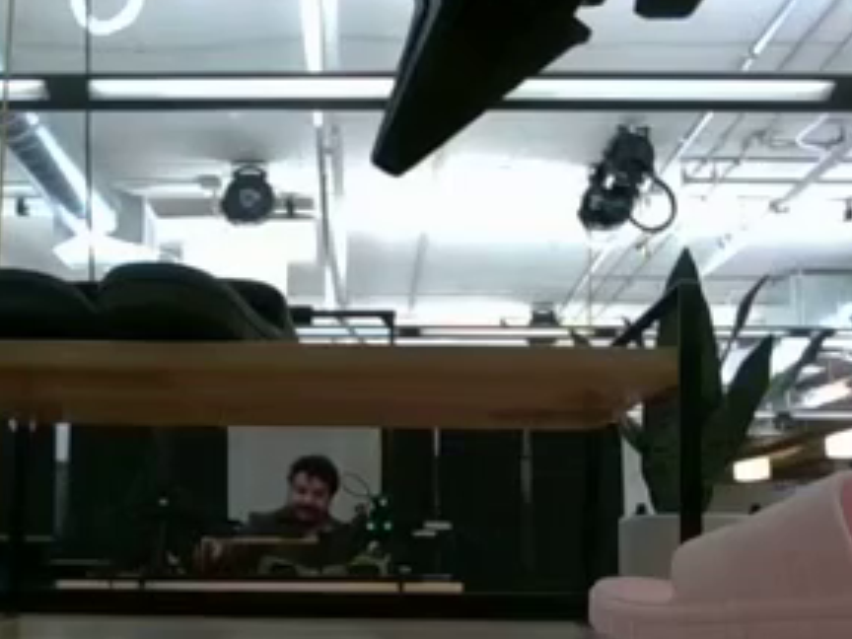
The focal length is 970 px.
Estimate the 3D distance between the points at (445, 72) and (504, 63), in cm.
1.9
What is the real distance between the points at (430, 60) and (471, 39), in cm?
1.5
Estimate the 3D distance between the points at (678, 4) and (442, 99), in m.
0.09
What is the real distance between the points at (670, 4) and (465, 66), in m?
0.08
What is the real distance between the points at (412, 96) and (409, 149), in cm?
1.8
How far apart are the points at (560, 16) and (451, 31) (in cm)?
3.5
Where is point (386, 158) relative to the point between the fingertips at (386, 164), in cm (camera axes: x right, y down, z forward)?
0.0, 0.0, -0.6
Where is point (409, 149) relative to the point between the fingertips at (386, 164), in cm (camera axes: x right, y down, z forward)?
0.8, -0.3, -0.8
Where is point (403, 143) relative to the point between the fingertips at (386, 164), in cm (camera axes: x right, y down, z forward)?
0.6, -0.4, -0.9
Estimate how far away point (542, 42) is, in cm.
31.1
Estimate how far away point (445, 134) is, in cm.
33.1
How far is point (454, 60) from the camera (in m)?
0.32
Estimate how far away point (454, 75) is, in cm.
31.9
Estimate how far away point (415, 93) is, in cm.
32.2
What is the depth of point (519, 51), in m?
0.31
